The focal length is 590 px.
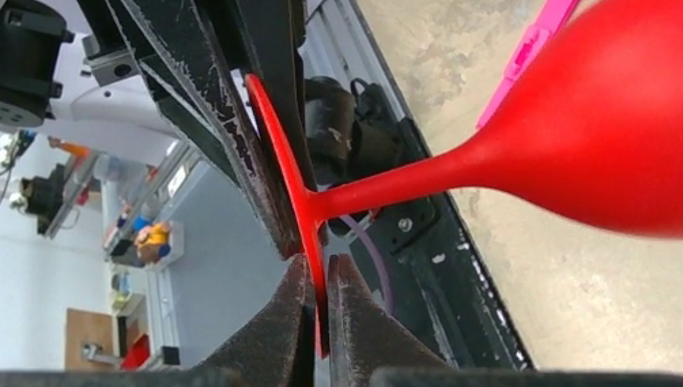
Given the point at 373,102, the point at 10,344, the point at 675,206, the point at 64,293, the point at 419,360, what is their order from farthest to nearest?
the point at 64,293
the point at 10,344
the point at 373,102
the point at 675,206
the point at 419,360

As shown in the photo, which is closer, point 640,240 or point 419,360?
point 419,360

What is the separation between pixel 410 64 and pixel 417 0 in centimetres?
7.9

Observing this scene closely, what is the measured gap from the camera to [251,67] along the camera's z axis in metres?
0.163

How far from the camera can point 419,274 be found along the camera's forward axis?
0.568m

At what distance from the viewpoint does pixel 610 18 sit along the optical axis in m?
0.135

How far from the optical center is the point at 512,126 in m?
0.147

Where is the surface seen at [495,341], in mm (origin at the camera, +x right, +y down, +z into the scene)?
(128, 123, 492)

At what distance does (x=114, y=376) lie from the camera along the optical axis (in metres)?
0.034

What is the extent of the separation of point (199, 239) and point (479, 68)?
527mm

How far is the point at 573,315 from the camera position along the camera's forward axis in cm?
45.1

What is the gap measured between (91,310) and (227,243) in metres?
2.360

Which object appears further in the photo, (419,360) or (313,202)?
(313,202)

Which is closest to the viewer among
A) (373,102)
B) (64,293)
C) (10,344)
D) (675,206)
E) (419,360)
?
(419,360)

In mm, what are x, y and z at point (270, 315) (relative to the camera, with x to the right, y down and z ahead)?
(-12, 20, 99)

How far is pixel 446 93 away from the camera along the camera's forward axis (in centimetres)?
60.6

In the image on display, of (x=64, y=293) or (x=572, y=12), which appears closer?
(x=572, y=12)

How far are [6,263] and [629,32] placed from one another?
10.088 feet

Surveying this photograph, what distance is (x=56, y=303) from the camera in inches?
109.49

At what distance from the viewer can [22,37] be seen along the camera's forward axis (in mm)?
437

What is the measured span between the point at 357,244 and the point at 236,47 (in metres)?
0.491

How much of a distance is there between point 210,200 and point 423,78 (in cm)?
42.8

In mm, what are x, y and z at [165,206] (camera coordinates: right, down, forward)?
(-307, 23, 1020)
